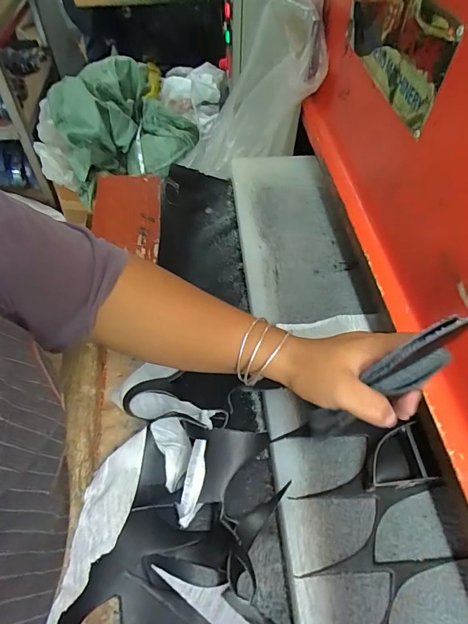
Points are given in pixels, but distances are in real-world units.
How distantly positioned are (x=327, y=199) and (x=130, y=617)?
0.56 metres

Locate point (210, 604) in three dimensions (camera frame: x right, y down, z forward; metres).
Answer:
(-0.022, 0.273, 0.368)

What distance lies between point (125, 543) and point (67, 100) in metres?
1.22

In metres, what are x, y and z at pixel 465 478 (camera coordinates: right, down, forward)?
(0.207, 0.149, 0.354)

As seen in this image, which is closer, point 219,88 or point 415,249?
point 415,249

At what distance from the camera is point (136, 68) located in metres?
1.23

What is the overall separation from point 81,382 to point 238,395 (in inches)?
7.39

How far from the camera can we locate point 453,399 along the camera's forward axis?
1.240 feet

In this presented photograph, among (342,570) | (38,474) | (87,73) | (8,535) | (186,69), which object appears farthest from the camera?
(186,69)

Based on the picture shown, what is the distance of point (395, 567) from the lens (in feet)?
1.21

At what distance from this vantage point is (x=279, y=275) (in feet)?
1.87

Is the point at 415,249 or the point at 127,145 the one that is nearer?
the point at 415,249

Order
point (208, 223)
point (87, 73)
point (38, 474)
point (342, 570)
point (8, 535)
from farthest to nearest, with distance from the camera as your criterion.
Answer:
point (87, 73), point (208, 223), point (342, 570), point (38, 474), point (8, 535)

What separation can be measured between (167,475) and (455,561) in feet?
0.95

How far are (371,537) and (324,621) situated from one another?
0.274 ft

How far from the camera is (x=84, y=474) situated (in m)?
0.41

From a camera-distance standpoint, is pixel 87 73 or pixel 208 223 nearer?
pixel 208 223

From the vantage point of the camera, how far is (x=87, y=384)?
1.471ft

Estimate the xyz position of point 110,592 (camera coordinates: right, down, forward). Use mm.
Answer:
(-111, 252, 355)

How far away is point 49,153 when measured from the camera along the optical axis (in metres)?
1.19

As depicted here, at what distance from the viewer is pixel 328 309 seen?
0.54 meters

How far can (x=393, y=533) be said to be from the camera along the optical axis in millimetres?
388

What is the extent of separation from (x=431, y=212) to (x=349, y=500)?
0.31 m
